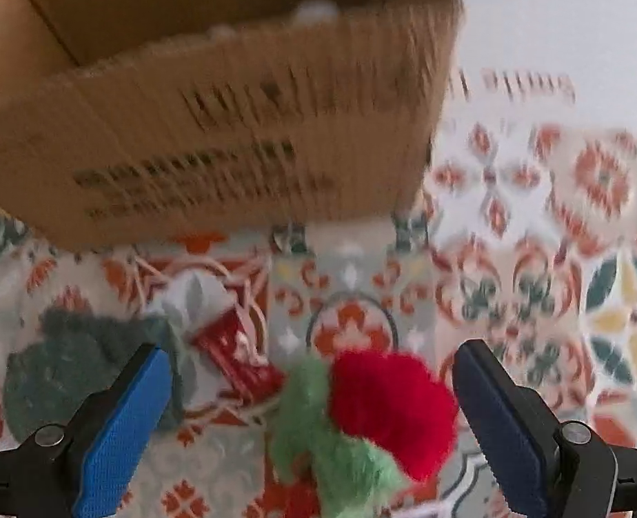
> how about pixel x=110, y=223, is it farther than 10 centimeters from the camera
Return a boolean.
True
> how far away is pixel x=289, y=194 from the camera in this shot
I need it in cm. Leave out the unit.
20.7
> Need the closer of pixel x=25, y=19 and pixel x=465, y=383 to the camera.
pixel x=465, y=383
> Pixel x=110, y=223 to pixel x=289, y=194, how far? I need it in cm. Leave out the unit.
10.5
> So how far away from us is pixel x=553, y=337 in this picture? I need it in cm. Leave out the unit.
21.9
> the depth at pixel x=179, y=433? I need it in cm. Leave out the unit.
22.0
> At what distance from the camera does pixel x=398, y=505 appear? I need it in cm. Leave out the unit.
19.7
